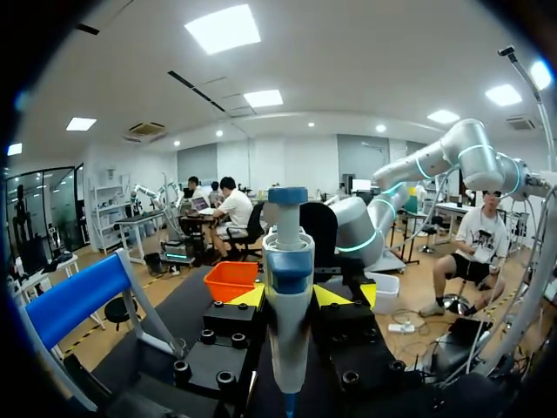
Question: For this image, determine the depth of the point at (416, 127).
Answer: about 3.31m

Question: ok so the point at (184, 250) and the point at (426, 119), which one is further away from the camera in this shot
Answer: the point at (426, 119)

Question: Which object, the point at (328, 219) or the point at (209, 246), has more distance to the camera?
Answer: the point at (209, 246)

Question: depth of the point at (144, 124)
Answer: about 2.53m

